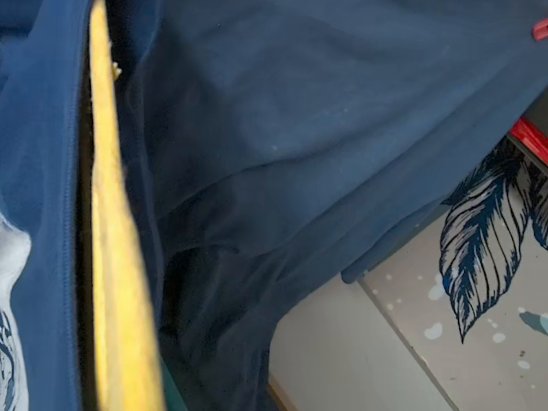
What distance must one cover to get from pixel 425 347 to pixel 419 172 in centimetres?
40.9

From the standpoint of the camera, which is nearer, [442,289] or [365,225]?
[365,225]

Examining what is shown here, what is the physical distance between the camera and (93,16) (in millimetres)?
126

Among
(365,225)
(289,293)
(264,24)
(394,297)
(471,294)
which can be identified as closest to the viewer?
(264,24)

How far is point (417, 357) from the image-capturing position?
769 mm

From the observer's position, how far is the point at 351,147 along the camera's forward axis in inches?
15.93

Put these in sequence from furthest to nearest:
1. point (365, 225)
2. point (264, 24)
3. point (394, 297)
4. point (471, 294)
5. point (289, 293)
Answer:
point (394, 297), point (471, 294), point (289, 293), point (365, 225), point (264, 24)

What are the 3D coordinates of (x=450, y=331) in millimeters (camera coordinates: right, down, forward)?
(233, 170, 757)

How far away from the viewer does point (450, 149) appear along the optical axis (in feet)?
1.438

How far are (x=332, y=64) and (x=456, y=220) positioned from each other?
1.454 feet

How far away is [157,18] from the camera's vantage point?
0.502 feet

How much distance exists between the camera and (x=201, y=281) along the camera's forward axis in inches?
19.27

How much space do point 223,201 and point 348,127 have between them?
0.375ft

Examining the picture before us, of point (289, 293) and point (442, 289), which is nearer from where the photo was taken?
point (289, 293)

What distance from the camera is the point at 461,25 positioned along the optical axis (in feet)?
1.130

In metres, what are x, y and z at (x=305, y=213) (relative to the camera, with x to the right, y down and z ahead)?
(0.022, 0.007, 0.437)

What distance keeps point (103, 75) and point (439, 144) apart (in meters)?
0.356

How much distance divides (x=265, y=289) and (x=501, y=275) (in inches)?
13.27

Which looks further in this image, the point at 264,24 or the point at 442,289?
the point at 442,289

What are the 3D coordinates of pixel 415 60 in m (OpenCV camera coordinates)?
(0.086, -0.089, 0.353)

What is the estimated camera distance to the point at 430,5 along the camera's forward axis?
322 millimetres

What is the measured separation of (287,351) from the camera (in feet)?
2.078

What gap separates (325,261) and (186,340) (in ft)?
0.568
